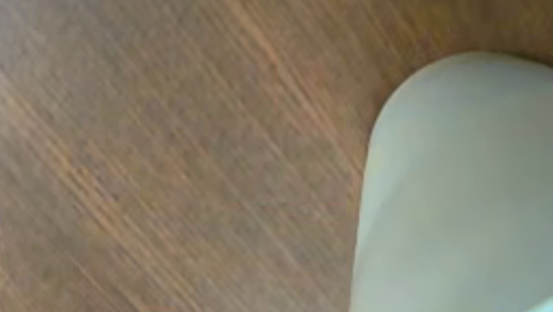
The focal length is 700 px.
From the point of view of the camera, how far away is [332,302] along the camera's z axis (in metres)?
0.238

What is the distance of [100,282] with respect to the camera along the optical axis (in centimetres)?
24.2

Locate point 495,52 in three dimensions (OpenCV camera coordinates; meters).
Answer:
(0.070, -0.033, 0.218)

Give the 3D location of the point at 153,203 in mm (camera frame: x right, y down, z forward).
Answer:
(-40, 16, 235)

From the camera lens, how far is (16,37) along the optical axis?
227mm

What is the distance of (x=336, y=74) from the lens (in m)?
0.223

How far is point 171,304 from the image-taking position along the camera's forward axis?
24.2cm

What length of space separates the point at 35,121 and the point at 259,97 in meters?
0.072

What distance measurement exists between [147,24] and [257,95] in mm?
40

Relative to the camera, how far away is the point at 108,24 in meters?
0.225

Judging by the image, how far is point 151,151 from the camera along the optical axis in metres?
0.232

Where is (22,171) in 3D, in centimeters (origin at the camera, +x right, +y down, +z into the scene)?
(-8.1, 0.5, 23.6)

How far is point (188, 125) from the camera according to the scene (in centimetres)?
22.9

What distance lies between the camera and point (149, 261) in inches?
9.42

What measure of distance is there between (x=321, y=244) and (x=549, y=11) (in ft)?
0.346

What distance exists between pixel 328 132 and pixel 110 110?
70 millimetres
